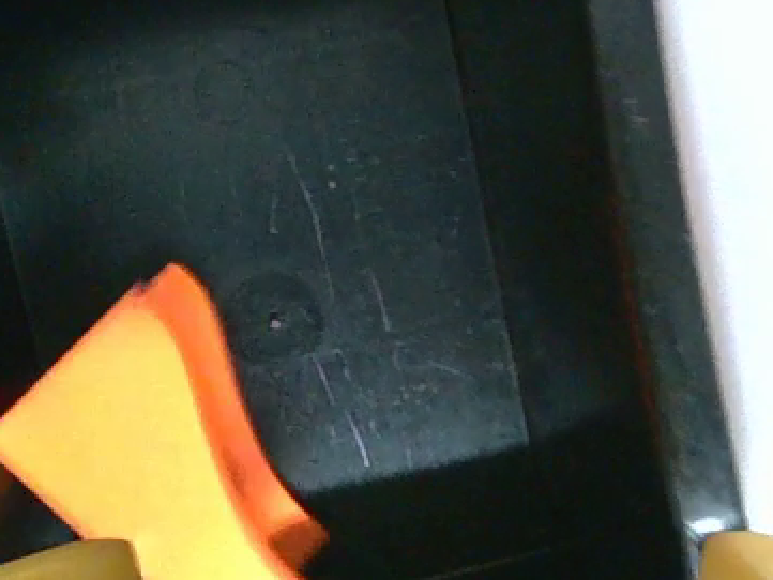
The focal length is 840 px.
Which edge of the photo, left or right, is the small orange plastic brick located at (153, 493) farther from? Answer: Right
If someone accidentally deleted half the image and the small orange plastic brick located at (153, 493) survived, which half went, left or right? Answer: Right
